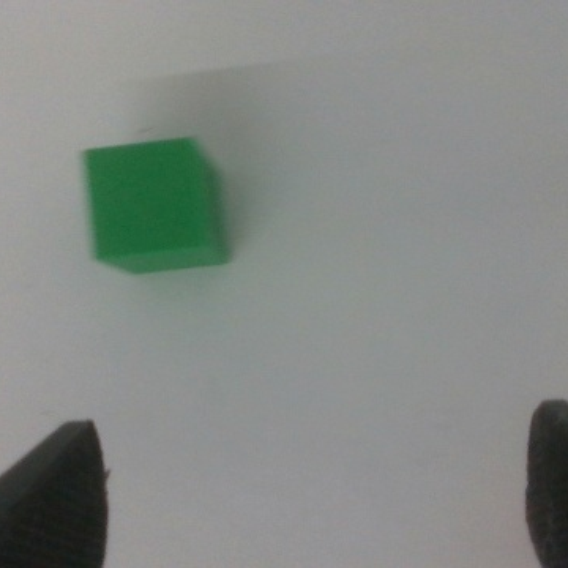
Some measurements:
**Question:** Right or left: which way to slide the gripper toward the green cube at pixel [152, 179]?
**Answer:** Left.

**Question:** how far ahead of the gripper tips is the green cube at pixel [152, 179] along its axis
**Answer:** 6.8 inches.

